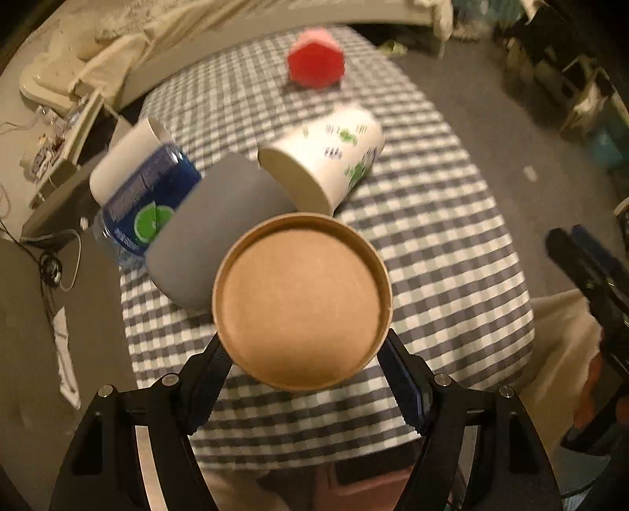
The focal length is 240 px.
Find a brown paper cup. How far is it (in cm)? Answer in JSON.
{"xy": [302, 297], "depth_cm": 9.0}
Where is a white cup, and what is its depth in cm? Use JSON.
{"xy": [317, 162], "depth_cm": 13.5}
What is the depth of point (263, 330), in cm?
8.7
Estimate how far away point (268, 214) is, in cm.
14.8
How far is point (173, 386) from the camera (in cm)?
6.6
